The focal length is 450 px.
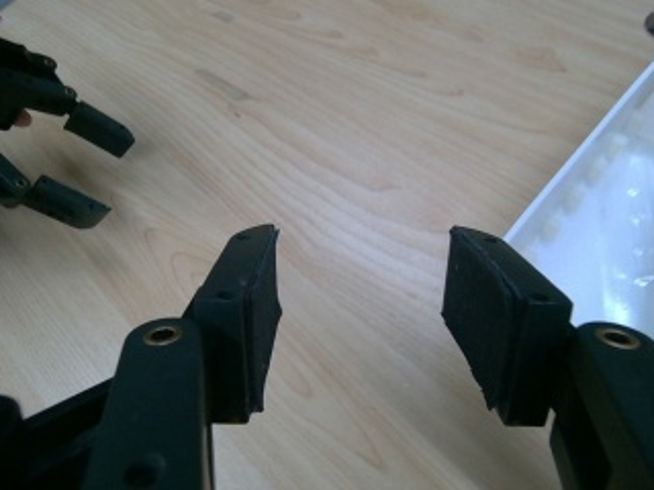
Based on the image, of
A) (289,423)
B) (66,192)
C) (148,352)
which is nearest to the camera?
(148,352)

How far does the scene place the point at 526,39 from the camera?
0.341 m

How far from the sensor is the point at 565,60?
326mm

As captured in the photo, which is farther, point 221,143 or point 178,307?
point 221,143

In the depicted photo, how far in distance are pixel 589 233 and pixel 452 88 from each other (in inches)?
5.57

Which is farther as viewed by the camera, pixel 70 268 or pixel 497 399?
pixel 70 268

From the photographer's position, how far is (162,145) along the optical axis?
1.079 feet

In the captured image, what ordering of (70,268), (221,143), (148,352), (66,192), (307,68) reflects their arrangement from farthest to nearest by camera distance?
1. (307,68)
2. (221,143)
3. (70,268)
4. (66,192)
5. (148,352)

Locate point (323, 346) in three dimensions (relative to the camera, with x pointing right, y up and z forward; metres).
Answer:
(-0.002, -0.055, 0.241)

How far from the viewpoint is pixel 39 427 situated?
0.203 feet

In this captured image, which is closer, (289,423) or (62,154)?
(289,423)

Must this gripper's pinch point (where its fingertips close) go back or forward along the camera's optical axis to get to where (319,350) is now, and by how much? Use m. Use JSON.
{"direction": "forward", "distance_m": 0.128}

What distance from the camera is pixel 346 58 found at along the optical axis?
0.353m

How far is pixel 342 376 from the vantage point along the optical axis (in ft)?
0.761

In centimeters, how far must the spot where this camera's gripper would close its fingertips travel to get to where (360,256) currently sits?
15.3

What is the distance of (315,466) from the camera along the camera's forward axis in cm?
21.3

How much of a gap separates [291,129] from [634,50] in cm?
25.8

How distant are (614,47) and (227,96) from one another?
0.958 ft

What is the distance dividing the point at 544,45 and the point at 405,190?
171 millimetres

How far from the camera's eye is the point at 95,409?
0.217 feet

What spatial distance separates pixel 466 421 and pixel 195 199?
0.702ft

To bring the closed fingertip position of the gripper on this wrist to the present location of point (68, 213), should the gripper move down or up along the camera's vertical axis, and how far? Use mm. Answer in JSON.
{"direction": "up", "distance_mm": 24}

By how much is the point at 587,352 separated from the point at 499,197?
22.5 cm

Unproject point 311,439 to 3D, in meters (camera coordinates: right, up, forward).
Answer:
(-0.008, -0.096, 0.219)

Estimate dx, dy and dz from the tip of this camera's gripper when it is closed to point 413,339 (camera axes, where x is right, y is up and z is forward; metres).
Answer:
(0.038, -0.044, 0.125)

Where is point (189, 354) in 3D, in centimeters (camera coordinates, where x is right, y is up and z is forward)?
(-2.0, -1.6, 6.4)

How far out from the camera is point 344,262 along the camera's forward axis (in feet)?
0.868
